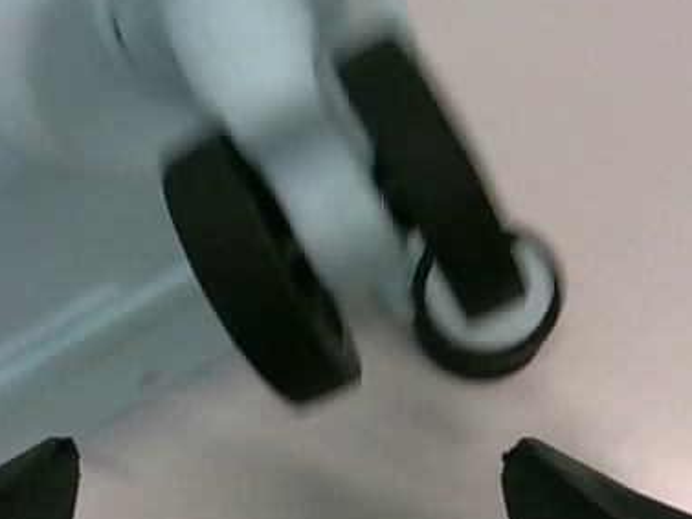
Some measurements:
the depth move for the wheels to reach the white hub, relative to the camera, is farther
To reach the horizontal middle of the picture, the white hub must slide left.
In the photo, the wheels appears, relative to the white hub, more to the left.
